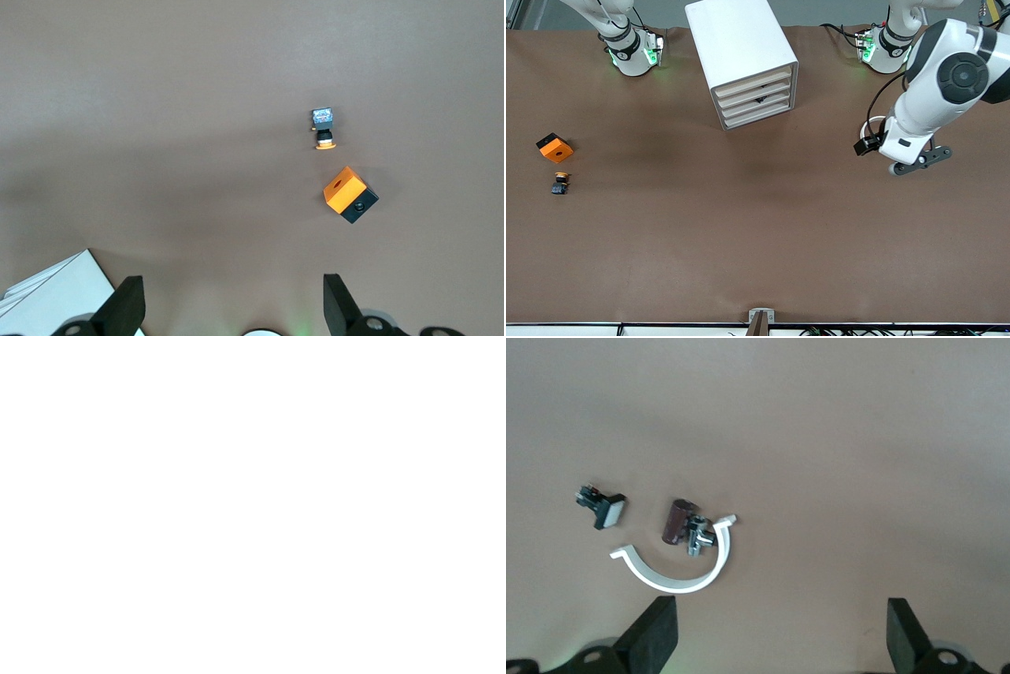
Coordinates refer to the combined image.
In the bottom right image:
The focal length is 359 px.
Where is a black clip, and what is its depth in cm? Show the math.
Pixel: (603, 508)
Endpoints: (577, 503), (620, 515)
Size in the image = √((620 − 577)² + (515 − 503)²) = 45 px
True size ≈ 6.2 cm
Depth = focal length × true size ÷ size in the image = 359 × 6.2 ÷ 45 = 49.5 cm
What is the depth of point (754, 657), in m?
0.58
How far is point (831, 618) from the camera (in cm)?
54.8
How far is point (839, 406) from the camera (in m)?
0.46
